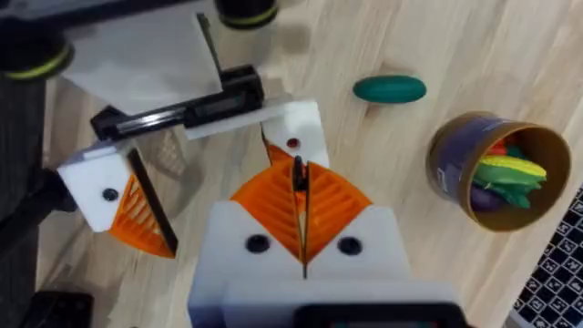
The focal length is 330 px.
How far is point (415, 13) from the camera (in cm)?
40.3
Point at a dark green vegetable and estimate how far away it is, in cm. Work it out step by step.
Pixel: (390, 88)
Edges: (352, 89), (426, 89)
Apparent size = 426 - 352 = 74 px
Real size: about 9.0 cm
Depth = focal length * real size / apparent size = 330 * 9.0 / 74 = 40.1 cm
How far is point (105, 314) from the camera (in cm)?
46.0
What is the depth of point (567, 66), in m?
0.471
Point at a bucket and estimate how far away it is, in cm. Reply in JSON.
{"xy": [496, 169], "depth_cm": 38.9}
